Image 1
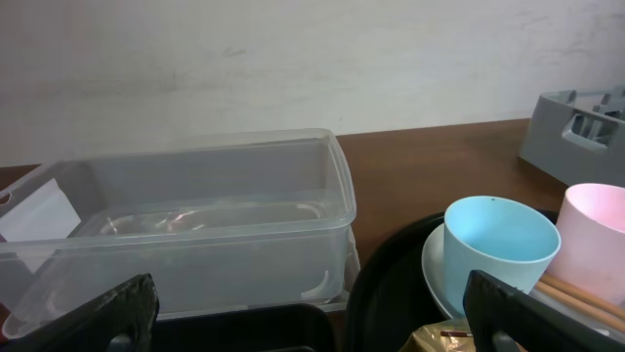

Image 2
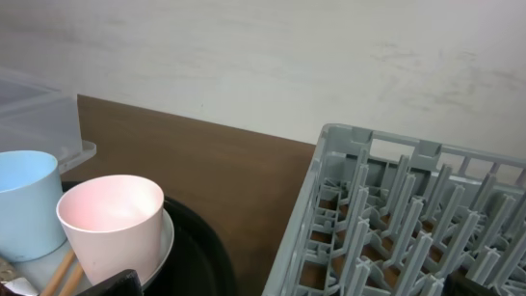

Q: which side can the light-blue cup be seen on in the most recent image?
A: left
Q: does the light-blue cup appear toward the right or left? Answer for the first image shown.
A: right
